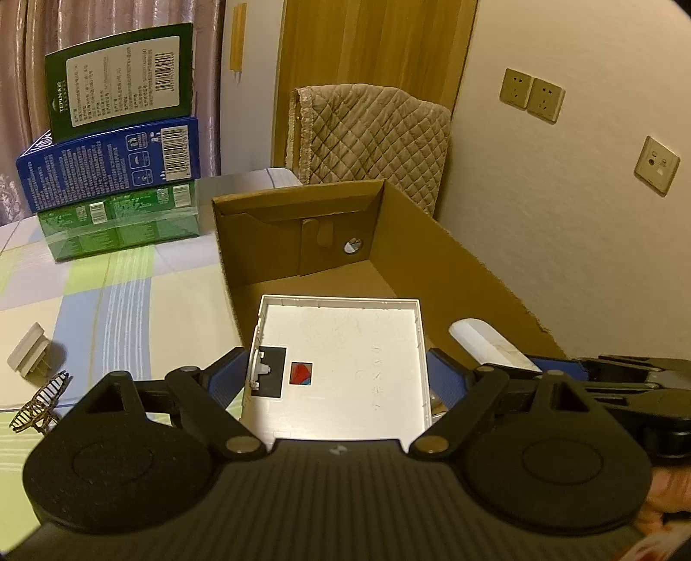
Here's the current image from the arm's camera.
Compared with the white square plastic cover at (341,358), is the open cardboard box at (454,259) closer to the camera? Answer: no
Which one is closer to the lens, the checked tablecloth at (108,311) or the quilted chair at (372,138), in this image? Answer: the checked tablecloth
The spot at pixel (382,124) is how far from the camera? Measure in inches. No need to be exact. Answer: 26 in
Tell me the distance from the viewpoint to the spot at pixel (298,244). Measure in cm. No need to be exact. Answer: 39 cm
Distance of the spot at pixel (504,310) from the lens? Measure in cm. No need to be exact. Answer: 25 cm
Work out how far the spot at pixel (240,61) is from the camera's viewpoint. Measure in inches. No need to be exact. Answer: 30 in
